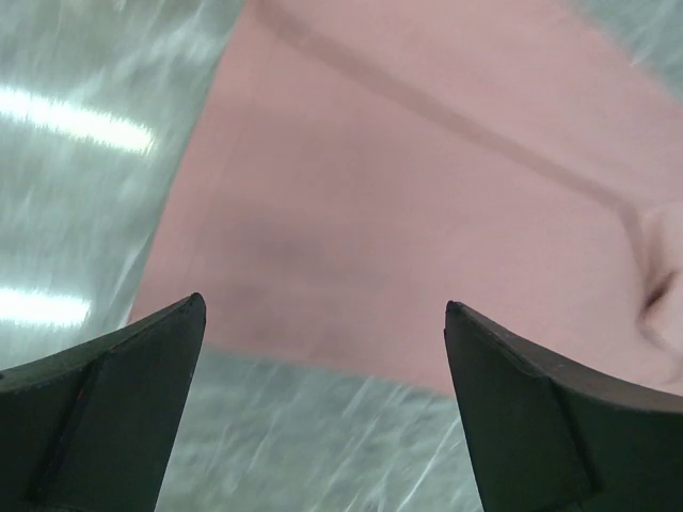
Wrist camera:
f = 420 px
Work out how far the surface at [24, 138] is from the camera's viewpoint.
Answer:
8.5 inches, roughly.
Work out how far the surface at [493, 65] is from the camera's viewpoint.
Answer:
12.7 inches, roughly.
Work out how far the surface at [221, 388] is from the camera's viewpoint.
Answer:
11.1 inches, roughly.
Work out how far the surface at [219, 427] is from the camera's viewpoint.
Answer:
11.2 inches, roughly.
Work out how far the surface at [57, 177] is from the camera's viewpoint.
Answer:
8.9 inches, roughly.
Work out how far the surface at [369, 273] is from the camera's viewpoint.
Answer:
12.3 inches, roughly.
